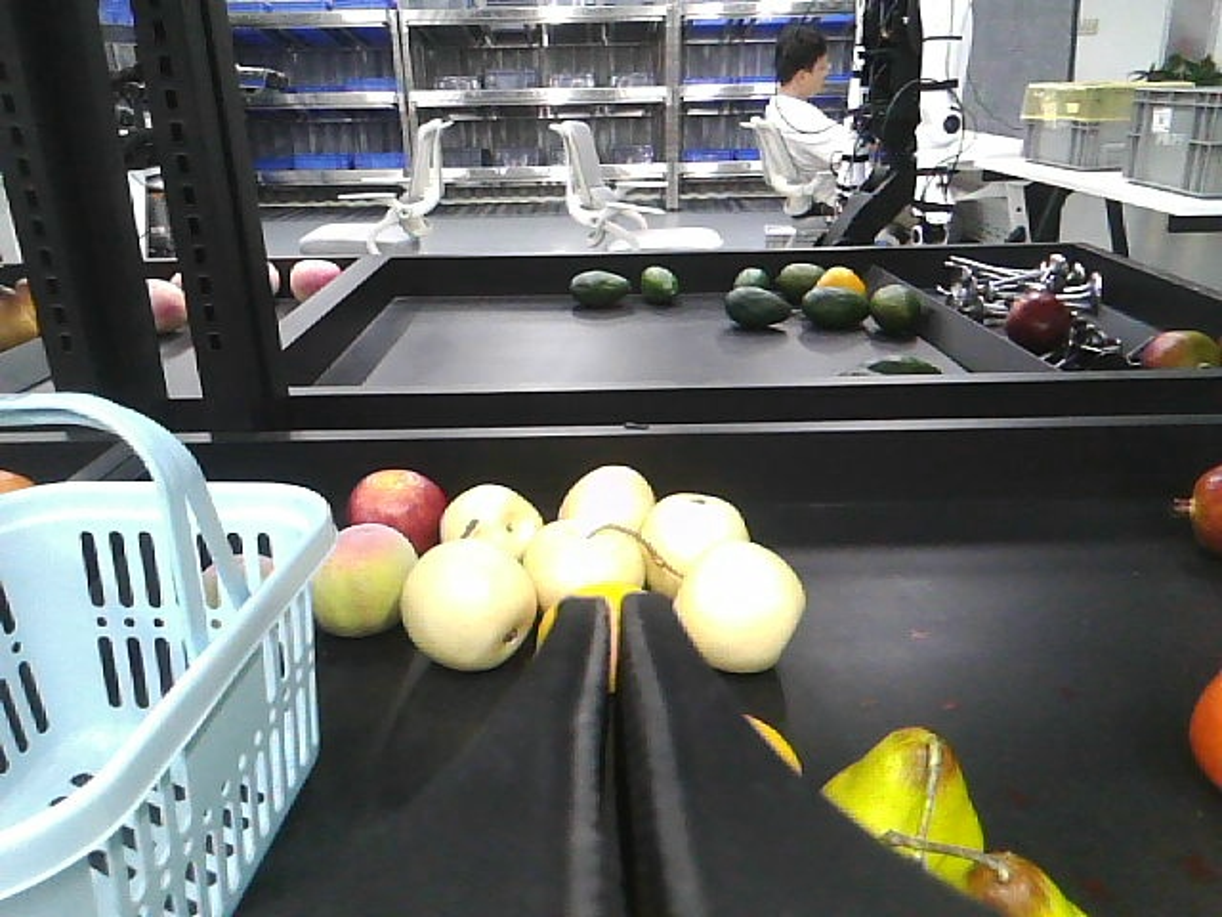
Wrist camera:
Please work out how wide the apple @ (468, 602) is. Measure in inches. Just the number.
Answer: 3.3
